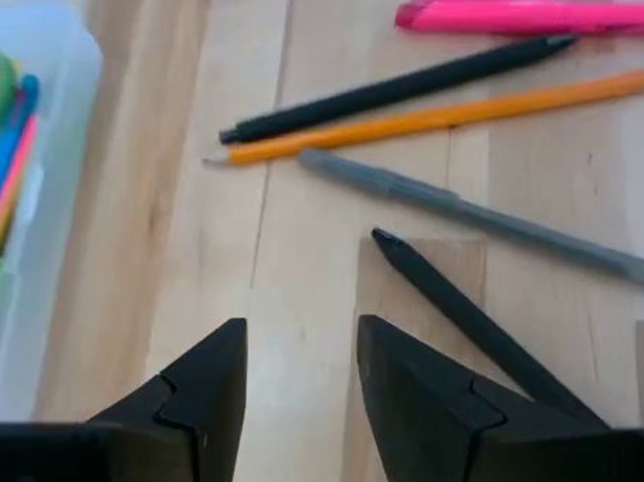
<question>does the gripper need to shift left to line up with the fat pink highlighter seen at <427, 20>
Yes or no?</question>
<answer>No.</answer>
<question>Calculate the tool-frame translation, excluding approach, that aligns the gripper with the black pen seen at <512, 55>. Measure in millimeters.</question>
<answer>87 mm right / 70 mm up.</answer>
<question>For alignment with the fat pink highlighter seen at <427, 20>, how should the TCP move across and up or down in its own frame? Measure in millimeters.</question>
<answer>60 mm right / 85 mm up.</answer>
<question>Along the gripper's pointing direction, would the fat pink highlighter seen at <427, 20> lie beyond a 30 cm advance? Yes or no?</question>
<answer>No.</answer>
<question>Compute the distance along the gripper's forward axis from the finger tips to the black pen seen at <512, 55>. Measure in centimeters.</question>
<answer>9.7 cm.</answer>
